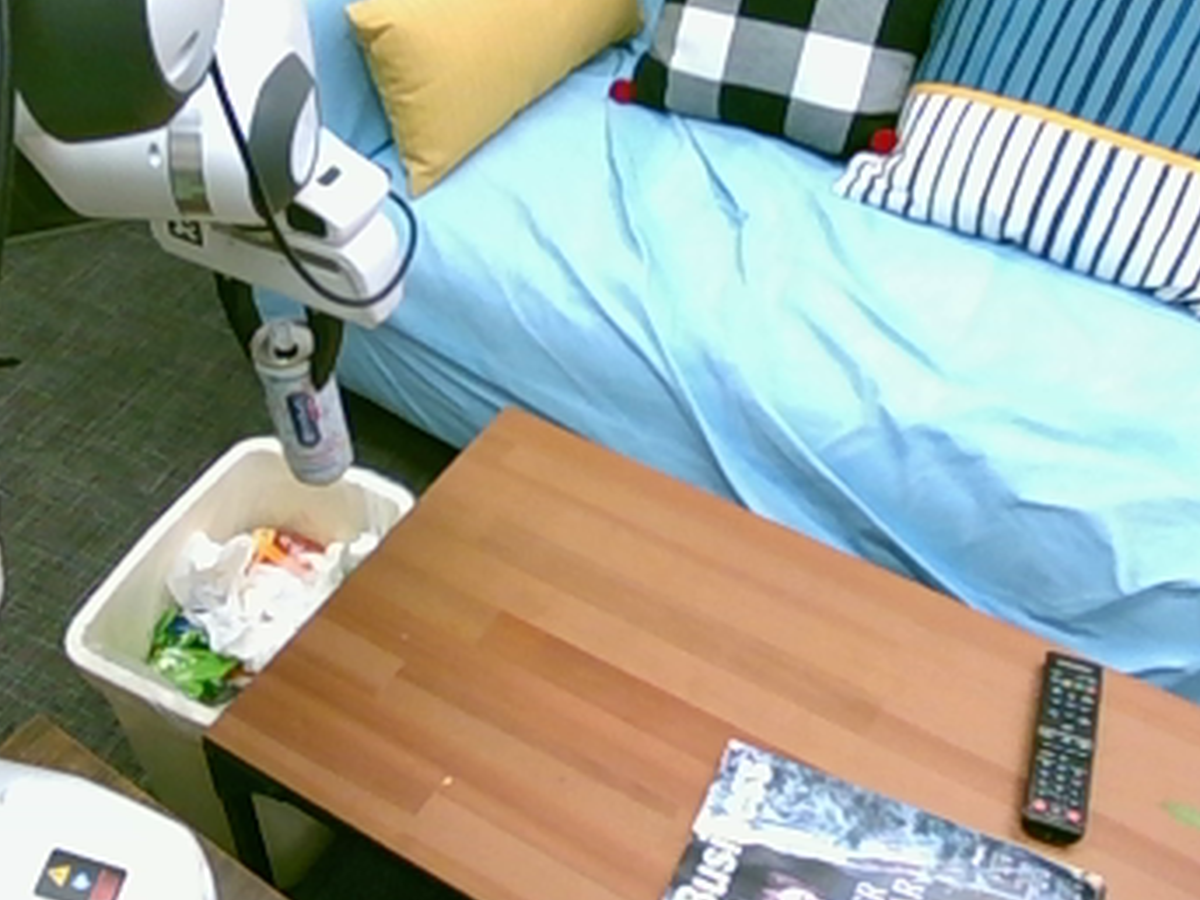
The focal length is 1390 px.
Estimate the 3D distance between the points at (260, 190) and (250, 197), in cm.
0.8
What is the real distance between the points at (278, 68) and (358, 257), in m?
0.155
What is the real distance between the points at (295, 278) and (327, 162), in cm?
9.2
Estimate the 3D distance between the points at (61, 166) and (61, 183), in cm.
1.4
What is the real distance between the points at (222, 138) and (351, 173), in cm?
15.8
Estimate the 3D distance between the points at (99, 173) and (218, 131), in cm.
7.4
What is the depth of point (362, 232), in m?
0.936
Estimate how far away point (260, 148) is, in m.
0.787
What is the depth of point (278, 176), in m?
0.801
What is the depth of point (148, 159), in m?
0.791
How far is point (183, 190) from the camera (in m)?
0.802
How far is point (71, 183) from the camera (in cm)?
79.9
